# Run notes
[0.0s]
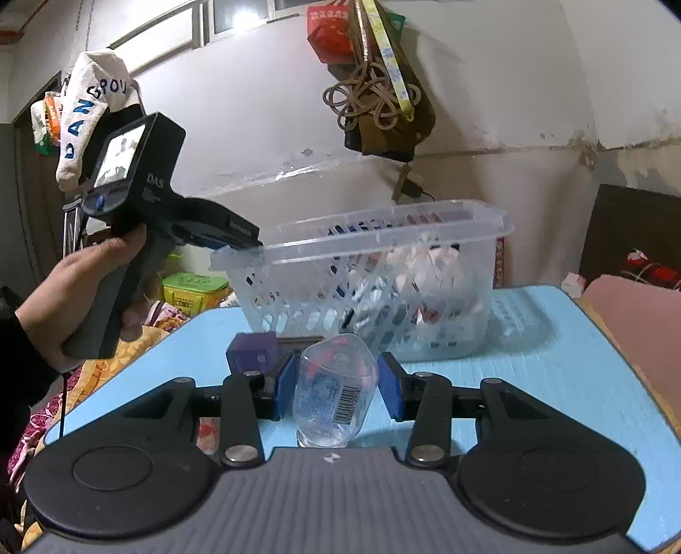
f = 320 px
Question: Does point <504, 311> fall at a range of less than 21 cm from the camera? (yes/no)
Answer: no

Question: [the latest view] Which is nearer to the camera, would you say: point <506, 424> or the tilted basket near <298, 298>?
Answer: point <506, 424>

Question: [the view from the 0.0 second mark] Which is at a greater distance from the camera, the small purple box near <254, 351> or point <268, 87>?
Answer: point <268, 87>

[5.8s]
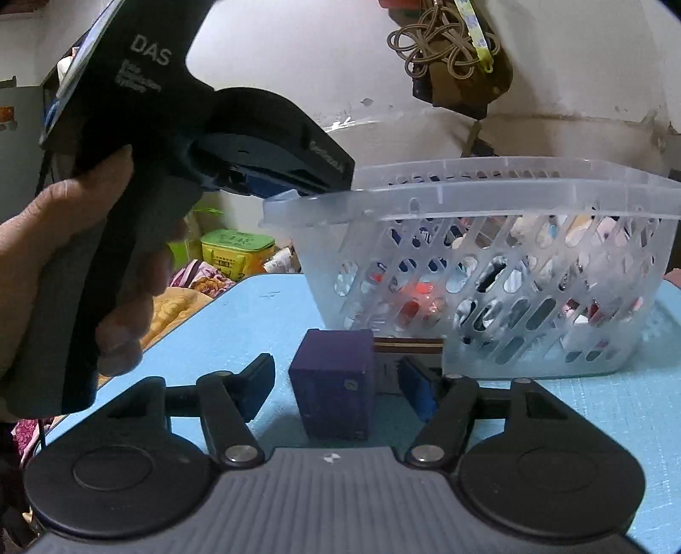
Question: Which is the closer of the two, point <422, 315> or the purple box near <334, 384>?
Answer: purple box near <334, 384>

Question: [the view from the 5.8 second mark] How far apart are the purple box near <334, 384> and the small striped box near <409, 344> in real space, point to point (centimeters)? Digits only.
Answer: 5.2

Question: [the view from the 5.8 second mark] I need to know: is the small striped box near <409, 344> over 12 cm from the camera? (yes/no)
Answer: yes

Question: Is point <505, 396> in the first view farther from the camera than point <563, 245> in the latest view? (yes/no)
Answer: no

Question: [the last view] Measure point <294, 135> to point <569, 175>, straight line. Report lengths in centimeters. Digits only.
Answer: 28.7

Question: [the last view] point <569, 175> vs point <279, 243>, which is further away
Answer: point <279, 243>

